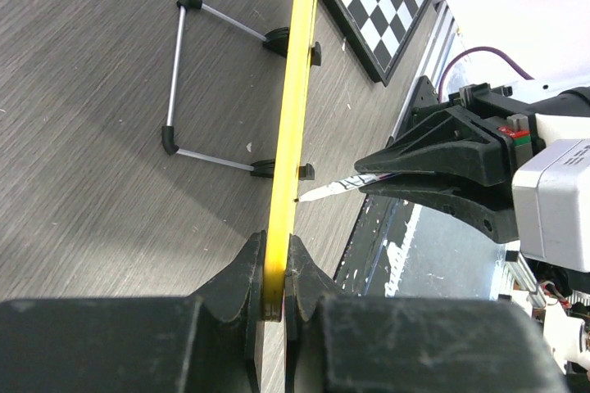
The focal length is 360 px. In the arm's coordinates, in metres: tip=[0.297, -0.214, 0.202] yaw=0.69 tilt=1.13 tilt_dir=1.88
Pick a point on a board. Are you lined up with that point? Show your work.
Board: pixel (302, 20)
Going straight down, the gripper lands at: (135, 241)
Offset right in the image ~ -0.018 m (measured parallel to the ground, though from here the point appears right of the landing spot)
Offset up in the image ~ 0.072 m
Image right, in the arm's axes = (cos(yaw), sin(yaw)) = (cos(0.69), sin(0.69)) = (0.771, 0.637)
Image up, in the arm's axes = (-sin(yaw), cos(yaw)) = (-0.637, 0.771)
Move = offset right * image right + offset up * image up = -0.018 * (0.771, 0.637) + 0.072 * (-0.637, 0.771) = (-0.060, 0.044) m
Goal = tip + move = (0.297, -0.214) + (-0.060, 0.044) = (0.237, -0.170) m
Length of the move = sqrt((-0.060)**2 + 0.044**2) = 0.074 m
Lined up (within 0.02 m)? 0.074 >= 0.02, so no
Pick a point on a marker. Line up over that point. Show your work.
Marker: pixel (351, 183)
Going straight down, the gripper lands at: (135, 241)
Offset right in the image ~ 0.126 m
Offset up in the image ~ 0.046 m
Image right, in the arm's axes = (cos(yaw), sin(yaw)) = (cos(0.69), sin(0.69)) = (0.771, 0.637)
Image up, in the arm's axes = (-sin(yaw), cos(yaw)) = (-0.637, 0.771)
Move = offset right * image right + offset up * image up = 0.126 * (0.771, 0.637) + 0.046 * (-0.637, 0.771) = (0.068, 0.116) m
Goal = tip + move = (0.297, -0.214) + (0.068, 0.116) = (0.365, -0.098) m
Length of the move = sqrt(0.068**2 + 0.116**2) = 0.134 m
Lined up to begin with (within 0.02 m)? 0.134 >= 0.02, so no
